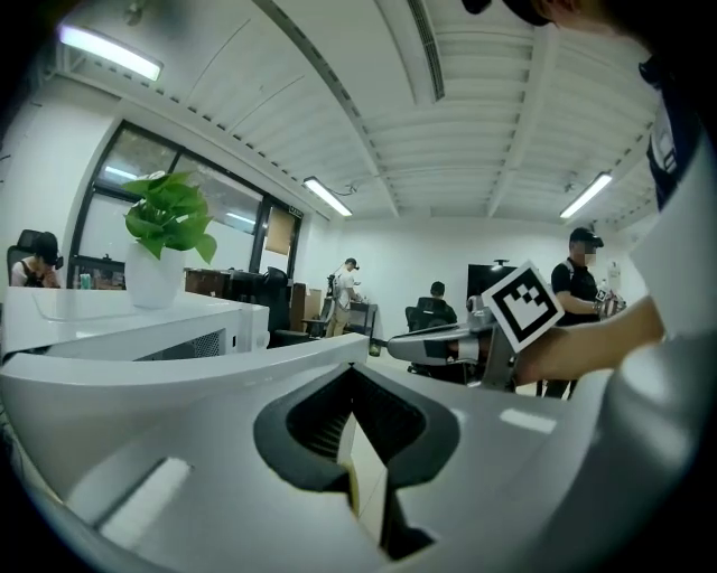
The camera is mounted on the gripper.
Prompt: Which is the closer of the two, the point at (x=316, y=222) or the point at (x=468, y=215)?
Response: Pretty sure it's the point at (x=468, y=215).

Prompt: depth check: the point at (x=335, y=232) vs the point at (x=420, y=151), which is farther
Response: That's the point at (x=335, y=232).

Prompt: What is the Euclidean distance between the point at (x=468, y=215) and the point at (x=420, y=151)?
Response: Around 1.68 m, point to point.

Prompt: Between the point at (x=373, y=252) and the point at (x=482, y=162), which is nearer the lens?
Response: The point at (x=482, y=162) is closer to the camera.

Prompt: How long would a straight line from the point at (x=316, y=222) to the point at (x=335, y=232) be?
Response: Somewhere around 0.50 m.

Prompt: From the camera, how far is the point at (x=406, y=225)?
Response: Roughly 3.19 m.

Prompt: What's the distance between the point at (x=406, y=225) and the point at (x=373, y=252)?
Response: Somewhere around 0.85 m.

